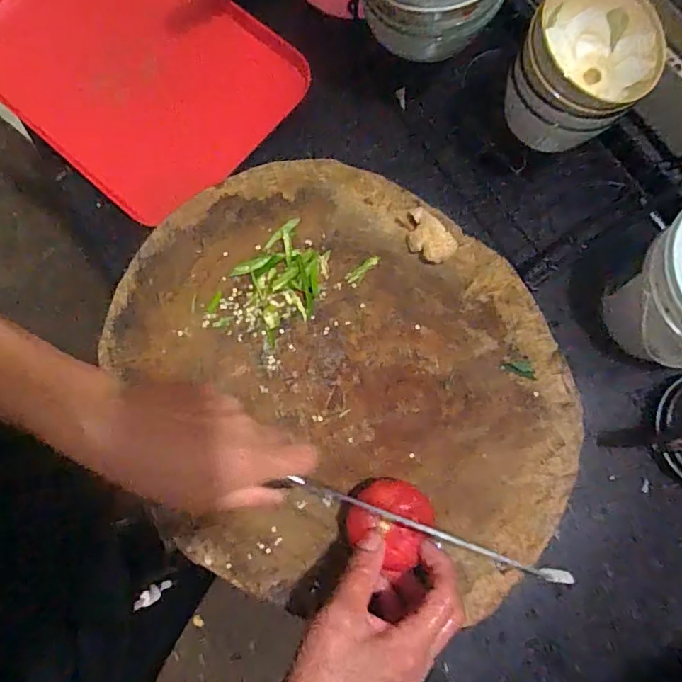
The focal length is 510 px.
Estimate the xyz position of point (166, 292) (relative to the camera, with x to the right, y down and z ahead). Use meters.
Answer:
(-0.159, -0.044, 0.459)

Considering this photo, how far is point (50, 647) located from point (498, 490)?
1.145 ft

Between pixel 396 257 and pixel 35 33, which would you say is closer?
pixel 396 257

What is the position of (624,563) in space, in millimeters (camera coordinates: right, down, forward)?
(265, 208, 484)

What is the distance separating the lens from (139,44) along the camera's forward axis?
0.62 meters

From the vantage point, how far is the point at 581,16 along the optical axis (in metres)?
0.43

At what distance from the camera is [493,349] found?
0.45 meters

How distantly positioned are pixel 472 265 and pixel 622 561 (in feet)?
1.02

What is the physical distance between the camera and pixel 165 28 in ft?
2.00

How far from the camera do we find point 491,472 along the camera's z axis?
1.413ft

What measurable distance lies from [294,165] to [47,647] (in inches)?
16.83

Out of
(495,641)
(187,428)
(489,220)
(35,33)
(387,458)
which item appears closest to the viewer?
(187,428)

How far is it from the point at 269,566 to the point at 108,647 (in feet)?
0.41

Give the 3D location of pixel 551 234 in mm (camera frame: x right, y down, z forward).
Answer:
(219, -111, 528)

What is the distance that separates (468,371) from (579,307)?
0.569 feet

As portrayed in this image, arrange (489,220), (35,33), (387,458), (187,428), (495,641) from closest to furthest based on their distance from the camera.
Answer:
(187,428) → (387,458) → (495,641) → (489,220) → (35,33)

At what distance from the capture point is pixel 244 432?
32.0 centimetres

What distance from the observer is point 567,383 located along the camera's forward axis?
17.52 inches

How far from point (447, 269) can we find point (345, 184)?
125 mm

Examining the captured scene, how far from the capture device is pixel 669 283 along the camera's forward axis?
16.39 inches

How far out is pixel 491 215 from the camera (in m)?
0.54

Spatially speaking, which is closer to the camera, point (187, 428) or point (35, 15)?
point (187, 428)

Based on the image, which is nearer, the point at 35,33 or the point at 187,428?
the point at 187,428
